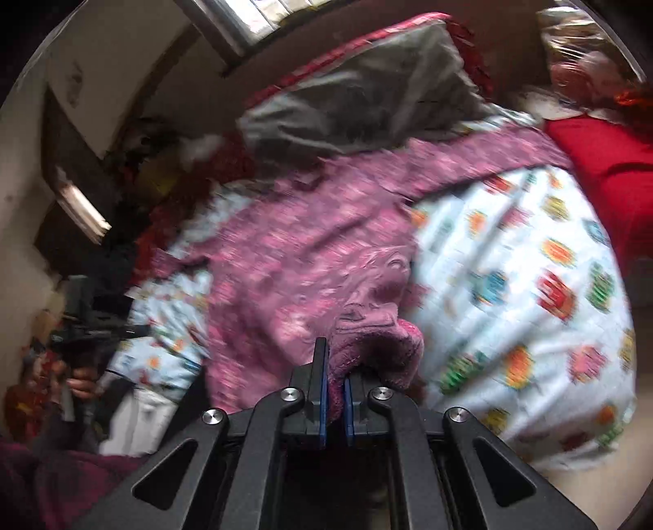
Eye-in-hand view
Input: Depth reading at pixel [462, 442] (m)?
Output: About 0.051 metres
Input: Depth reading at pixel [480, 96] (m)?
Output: About 0.369 metres
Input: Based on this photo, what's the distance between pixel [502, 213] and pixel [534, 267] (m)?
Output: About 0.089 metres
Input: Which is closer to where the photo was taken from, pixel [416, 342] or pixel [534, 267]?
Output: Pixel [416, 342]
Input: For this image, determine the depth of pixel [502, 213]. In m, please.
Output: About 0.260 metres
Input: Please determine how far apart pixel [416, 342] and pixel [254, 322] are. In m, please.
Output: About 0.317 metres
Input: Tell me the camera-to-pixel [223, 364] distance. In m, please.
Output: About 0.403 metres
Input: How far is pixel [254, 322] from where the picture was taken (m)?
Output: About 0.374 metres
